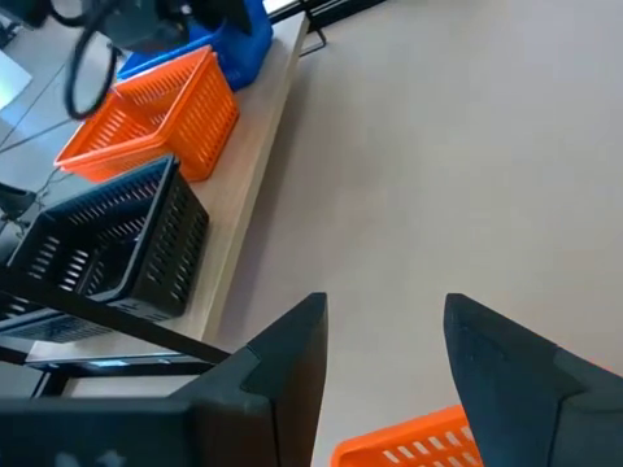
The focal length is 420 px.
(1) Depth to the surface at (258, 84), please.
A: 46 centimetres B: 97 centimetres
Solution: A: 46 centimetres
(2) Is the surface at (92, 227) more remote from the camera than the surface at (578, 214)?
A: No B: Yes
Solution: B: Yes
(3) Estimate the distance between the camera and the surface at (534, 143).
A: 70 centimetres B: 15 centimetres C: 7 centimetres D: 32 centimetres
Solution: D: 32 centimetres
